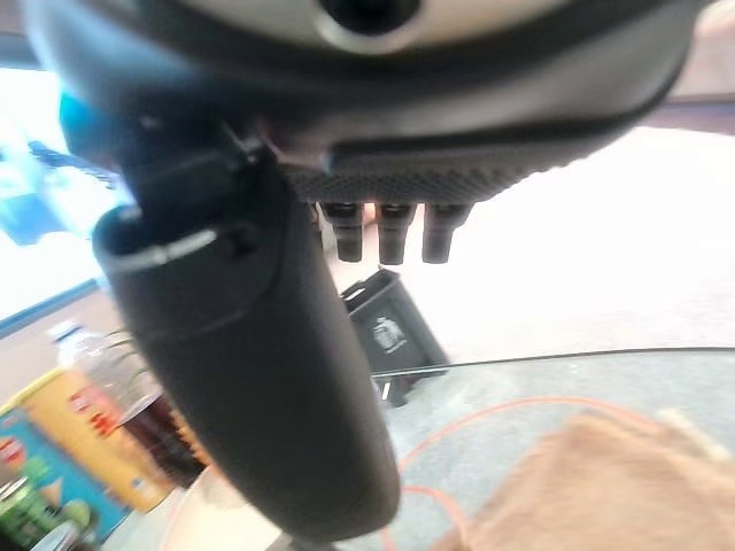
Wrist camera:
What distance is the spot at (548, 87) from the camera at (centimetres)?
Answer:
Approx. 5 cm
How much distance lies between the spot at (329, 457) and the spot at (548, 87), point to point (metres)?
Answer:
Approx. 0.07 m
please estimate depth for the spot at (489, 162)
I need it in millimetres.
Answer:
Approx. 59 mm
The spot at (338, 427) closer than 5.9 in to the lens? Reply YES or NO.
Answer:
YES
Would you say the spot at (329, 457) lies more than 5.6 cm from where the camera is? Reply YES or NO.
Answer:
YES
